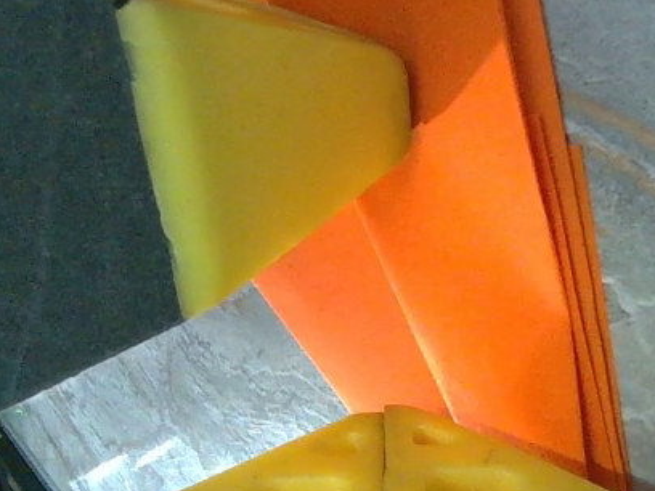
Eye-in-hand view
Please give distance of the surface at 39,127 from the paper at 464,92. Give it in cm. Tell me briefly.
I get 5.0 centimeters.
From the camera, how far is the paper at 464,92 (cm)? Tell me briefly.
Depth: 7.9 centimeters.
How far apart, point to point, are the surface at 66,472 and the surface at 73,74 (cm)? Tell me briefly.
About 29.8 centimeters apart.
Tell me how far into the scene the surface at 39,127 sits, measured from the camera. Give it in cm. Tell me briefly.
About 6.5 centimeters from the camera.
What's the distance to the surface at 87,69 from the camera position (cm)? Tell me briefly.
Approximately 6.2 centimeters.
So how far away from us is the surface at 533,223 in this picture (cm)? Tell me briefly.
It's roughly 7.7 centimeters from the lens.
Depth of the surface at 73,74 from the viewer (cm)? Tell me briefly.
Looks like 6.2 centimeters.
